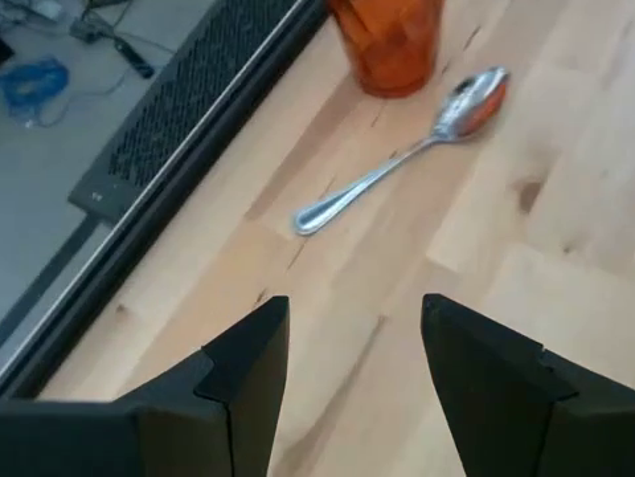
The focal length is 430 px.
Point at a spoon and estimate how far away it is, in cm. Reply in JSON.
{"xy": [471, 104], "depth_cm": 29.6}
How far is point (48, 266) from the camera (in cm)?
138.3
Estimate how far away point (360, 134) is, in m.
0.33
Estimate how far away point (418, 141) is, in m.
0.32
